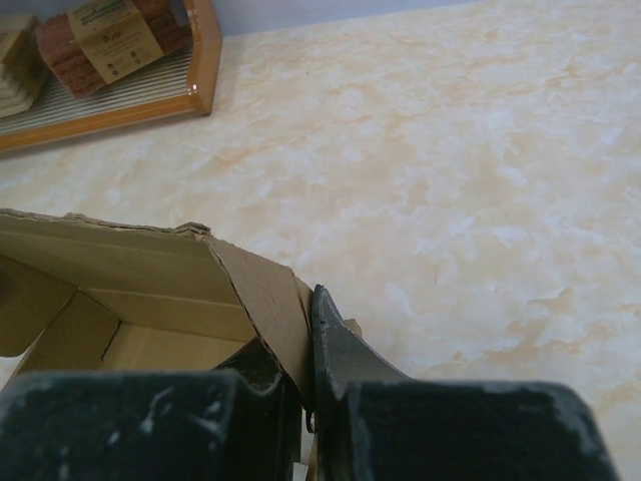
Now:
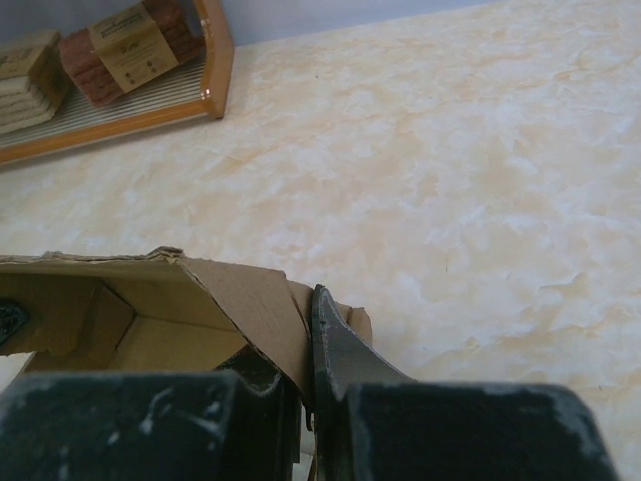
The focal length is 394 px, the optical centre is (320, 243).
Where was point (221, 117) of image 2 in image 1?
[208, 113]
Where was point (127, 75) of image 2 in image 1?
[109, 66]
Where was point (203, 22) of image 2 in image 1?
[190, 13]
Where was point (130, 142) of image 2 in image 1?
[113, 137]
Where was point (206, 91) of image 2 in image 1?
[193, 87]
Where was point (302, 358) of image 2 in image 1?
on the gripper
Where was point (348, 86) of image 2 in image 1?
[338, 84]
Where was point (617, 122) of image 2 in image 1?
[606, 133]
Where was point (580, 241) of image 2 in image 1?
[567, 255]
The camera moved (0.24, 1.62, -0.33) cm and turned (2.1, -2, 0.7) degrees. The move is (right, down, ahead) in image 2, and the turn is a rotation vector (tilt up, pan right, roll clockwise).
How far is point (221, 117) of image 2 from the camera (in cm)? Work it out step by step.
Same point in image 1: (208, 113)
Lens distortion: small
Without the rotation = (208, 113) rotated by (-2.1, 2, -0.7) degrees = (222, 131)
Shift in y = 131 - 117 = 14 px
Pixels from centre = 131 - 243 = -112 px
Depth = (focal length × move down - pixels from centre × move ahead) / shift = (394 × 1.62 - (-112) × (-0.33)) / 14 = (638.28 - 36.96) / 14 = 601.32 / 14 = 43.0 cm
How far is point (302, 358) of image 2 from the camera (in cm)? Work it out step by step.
Same point in image 1: it moves with the camera, so can't triangulate
Depth by eye ≈ 8.7 cm
